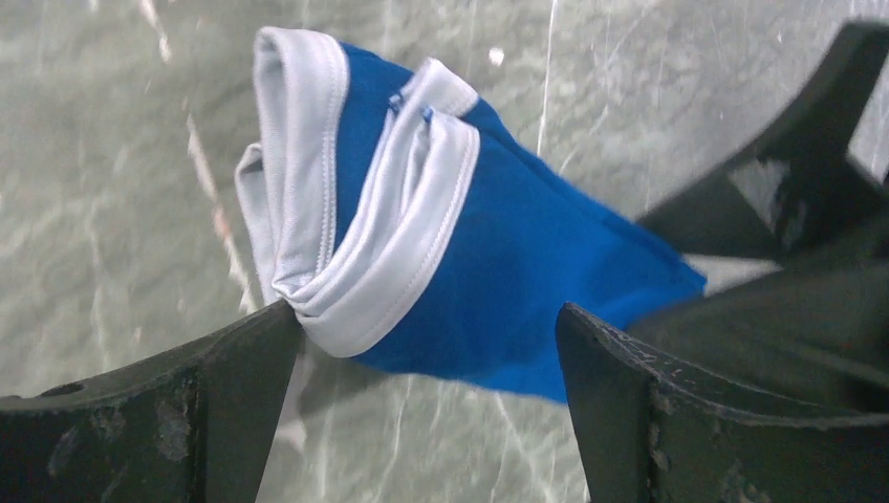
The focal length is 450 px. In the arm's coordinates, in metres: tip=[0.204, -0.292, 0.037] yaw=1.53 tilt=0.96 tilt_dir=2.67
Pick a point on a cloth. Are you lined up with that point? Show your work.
Cloth: at (427, 240)
Going straight down, the gripper lands at: (424, 307)
Error right in the picture ≈ -0.006 m
Error up in the picture ≈ 0.022 m
Picture right, in the arm's axes = (cos(yaw), sin(yaw)) = (cos(1.53), sin(1.53)) = (0.041, 0.999)
Picture up, in the arm's axes = (-sin(yaw), cos(yaw)) = (-0.999, 0.041)
Move = error right * picture right + error up * picture up = -0.006 * (0.041, 0.999) + 0.022 * (-0.999, 0.041) = (-0.022, -0.005) m
Goal = tip + move = (0.204, -0.292) + (-0.022, -0.005) = (0.182, -0.297) m
Distance to move = sqrt((-0.022)^2 + (-0.005)^2) = 0.023 m
Lined up (within 0.02 m)? 0.023 >= 0.02, so no
